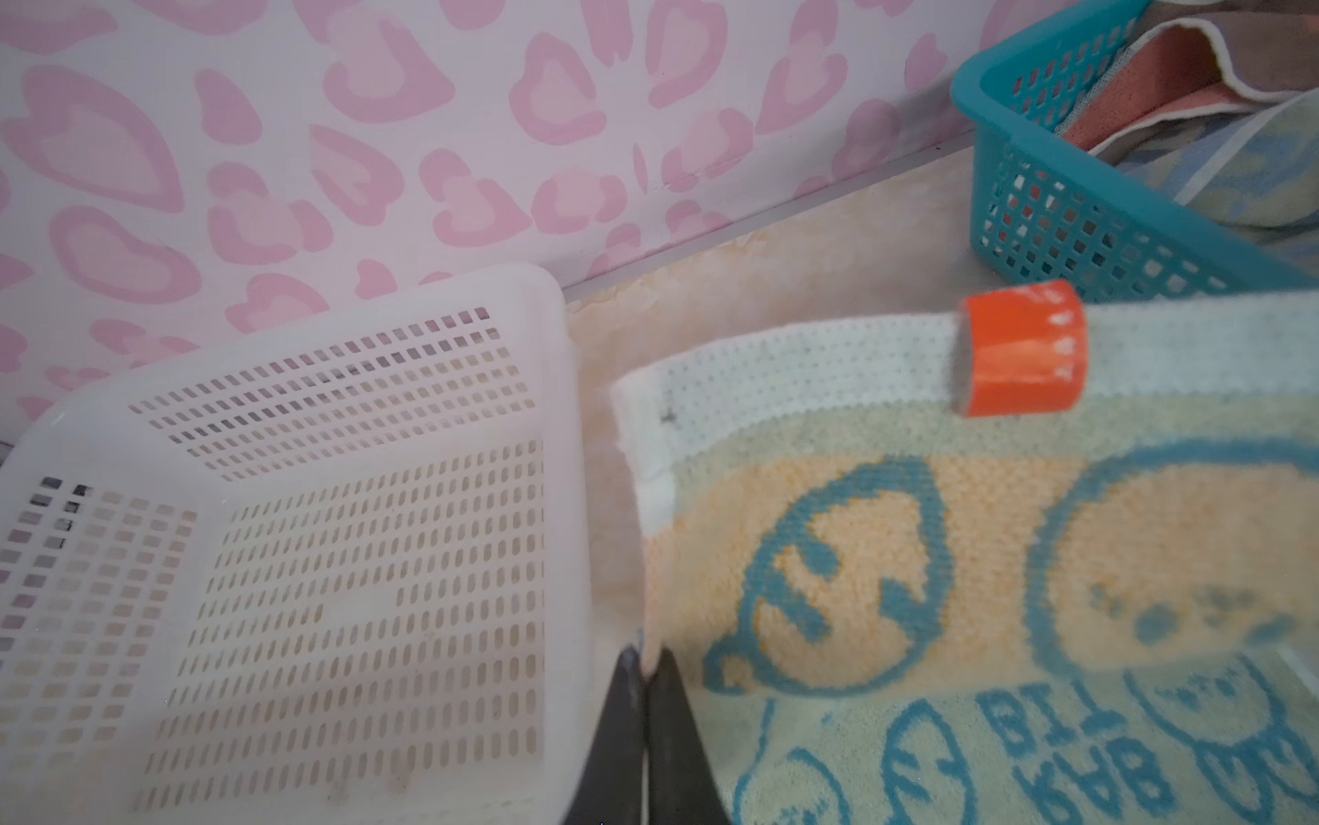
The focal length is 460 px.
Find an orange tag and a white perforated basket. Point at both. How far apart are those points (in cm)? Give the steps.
Orange tag: at (1024, 349), depth: about 7.0 cm
White perforated basket: at (358, 535), depth: about 31.1 cm
Difference across the image: about 26.4 cm
Depth difference = 31.1 - 7.0 = 24.1 cm
Straight-line distance = sqrt(difference across the image^2 + depth difference^2) = sqrt(26.4^2 + 24.1^2) = 35.7 cm
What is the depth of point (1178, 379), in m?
0.07
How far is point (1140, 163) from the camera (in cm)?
25.8
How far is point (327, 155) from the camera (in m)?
0.30
